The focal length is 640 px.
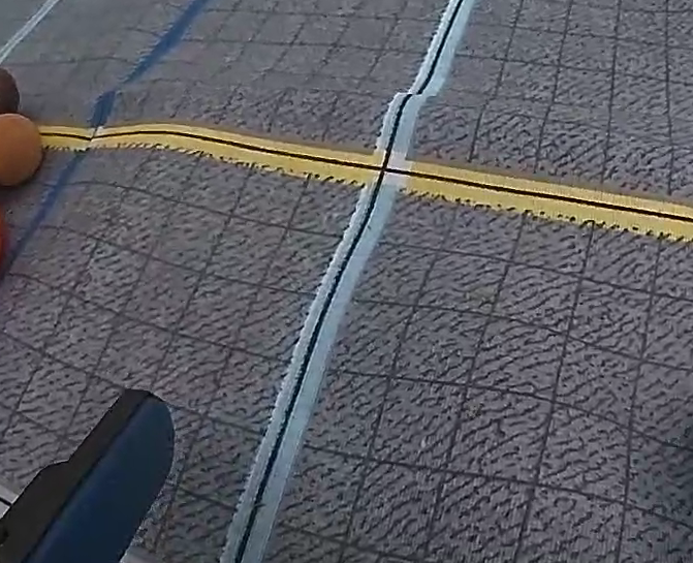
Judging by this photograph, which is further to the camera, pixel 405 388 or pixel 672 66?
pixel 672 66

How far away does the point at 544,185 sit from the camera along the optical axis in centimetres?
14.6

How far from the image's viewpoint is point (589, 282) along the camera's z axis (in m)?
0.130

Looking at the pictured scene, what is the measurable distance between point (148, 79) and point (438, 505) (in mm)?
169

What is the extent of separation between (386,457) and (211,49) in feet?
0.510

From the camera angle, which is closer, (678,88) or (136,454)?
(136,454)

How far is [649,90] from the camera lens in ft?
0.518

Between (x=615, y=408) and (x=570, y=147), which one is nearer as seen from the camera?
(x=615, y=408)

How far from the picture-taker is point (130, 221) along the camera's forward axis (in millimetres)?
171

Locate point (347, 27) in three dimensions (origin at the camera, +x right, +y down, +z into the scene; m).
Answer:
(-0.001, -0.084, 0.200)

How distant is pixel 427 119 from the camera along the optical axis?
0.549 ft

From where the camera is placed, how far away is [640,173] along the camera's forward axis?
14.1 centimetres

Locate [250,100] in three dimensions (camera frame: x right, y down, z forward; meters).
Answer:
(-0.030, -0.054, 0.187)

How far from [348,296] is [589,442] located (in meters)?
0.061

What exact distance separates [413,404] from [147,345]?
0.215ft

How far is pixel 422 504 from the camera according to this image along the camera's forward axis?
0.375 feet

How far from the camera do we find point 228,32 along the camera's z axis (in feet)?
0.701

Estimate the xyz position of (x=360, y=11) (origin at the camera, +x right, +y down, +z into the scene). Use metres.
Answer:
(0.003, -0.091, 0.204)

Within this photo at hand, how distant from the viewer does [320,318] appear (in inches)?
5.56

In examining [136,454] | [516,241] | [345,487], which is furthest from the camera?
[516,241]

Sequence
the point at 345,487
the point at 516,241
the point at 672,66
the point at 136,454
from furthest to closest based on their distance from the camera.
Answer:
the point at 672,66 → the point at 516,241 → the point at 345,487 → the point at 136,454

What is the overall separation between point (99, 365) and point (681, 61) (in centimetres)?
18.1

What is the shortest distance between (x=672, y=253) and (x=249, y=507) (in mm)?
106
